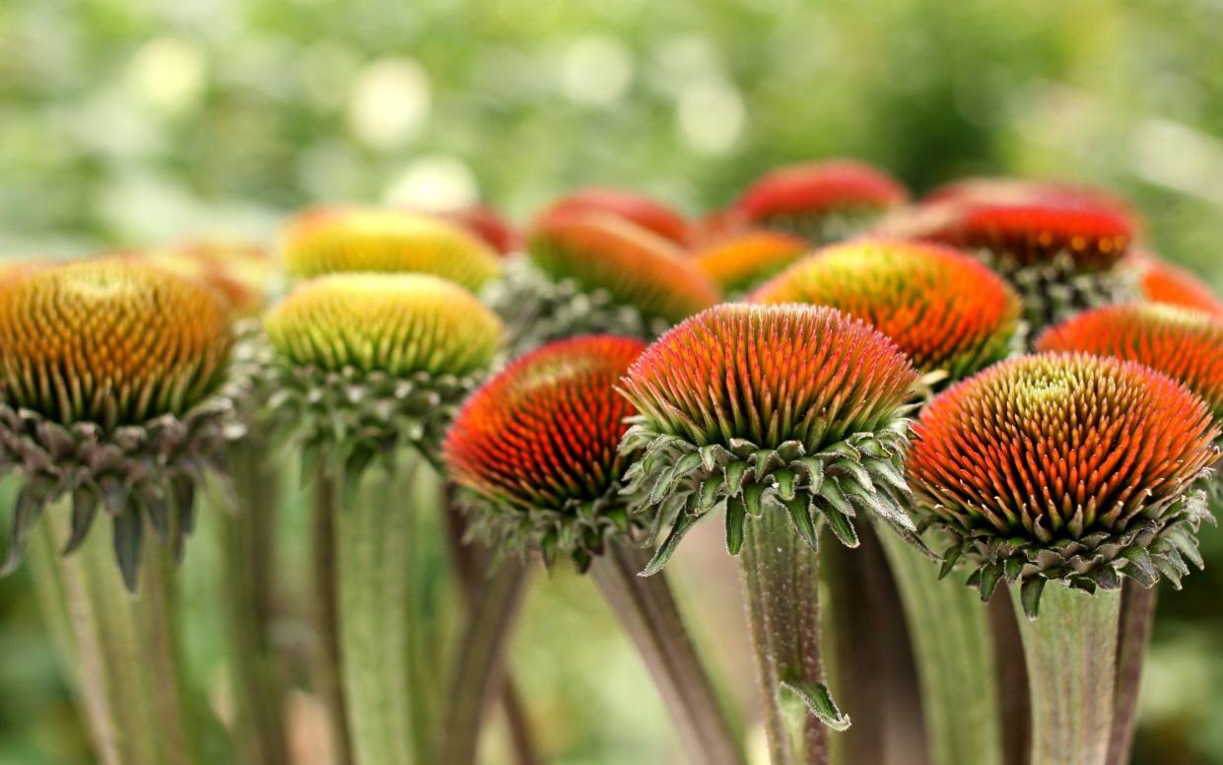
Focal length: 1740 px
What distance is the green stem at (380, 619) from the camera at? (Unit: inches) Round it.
The green stem at (380, 619) has a depth from the camera of 9 in.
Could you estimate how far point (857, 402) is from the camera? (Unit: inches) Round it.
From the lens, point (857, 402) is about 7 in away.
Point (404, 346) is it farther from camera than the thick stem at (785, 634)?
yes
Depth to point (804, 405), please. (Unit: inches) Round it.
The estimated depth of point (804, 405) from the camera is 7 in.
